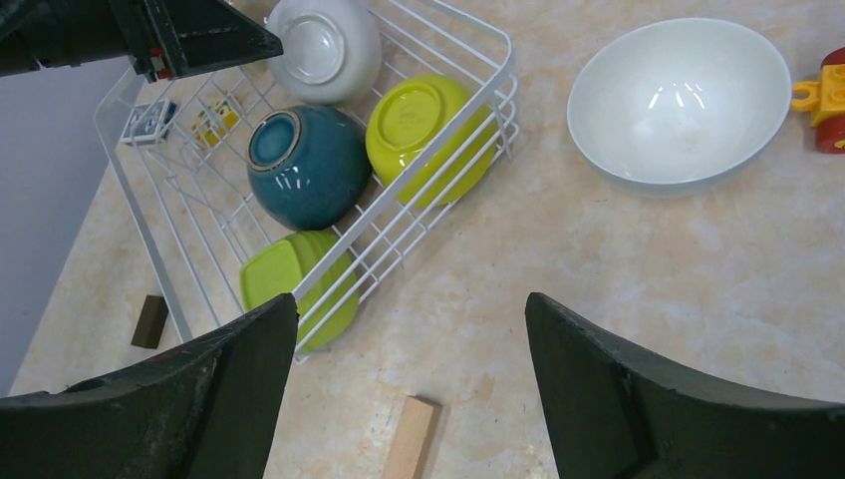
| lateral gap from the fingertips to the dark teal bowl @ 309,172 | 3.5 inches to the left |
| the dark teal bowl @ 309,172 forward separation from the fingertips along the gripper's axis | 7.7 inches |
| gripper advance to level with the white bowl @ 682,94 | 7.3 inches |
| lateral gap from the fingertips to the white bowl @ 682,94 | 7.2 inches to the right |
